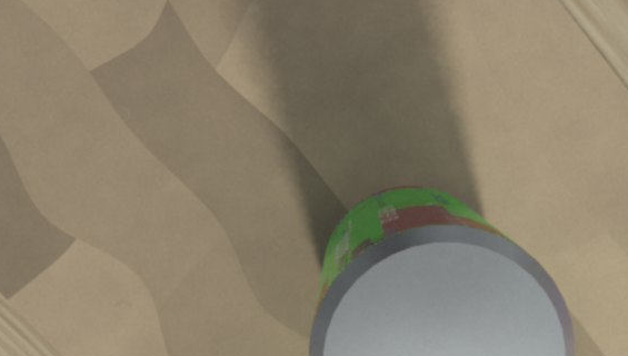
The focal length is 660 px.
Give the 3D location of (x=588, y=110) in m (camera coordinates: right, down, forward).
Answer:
(0.117, -0.029, 0.273)

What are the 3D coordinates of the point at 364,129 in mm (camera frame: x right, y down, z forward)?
(21, -20, 279)

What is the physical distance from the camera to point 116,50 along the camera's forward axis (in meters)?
0.281

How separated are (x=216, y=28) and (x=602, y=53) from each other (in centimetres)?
16.3

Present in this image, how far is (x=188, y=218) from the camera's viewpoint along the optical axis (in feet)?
0.939

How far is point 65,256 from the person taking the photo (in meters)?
0.291

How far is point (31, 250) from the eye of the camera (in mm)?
291

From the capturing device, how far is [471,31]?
27.3cm

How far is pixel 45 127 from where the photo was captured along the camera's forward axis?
286 millimetres

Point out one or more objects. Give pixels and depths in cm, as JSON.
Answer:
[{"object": "can", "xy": [436, 337], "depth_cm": 17.3}]

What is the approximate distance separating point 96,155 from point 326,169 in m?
0.097

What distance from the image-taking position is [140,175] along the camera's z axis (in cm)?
28.6

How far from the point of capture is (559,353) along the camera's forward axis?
172mm
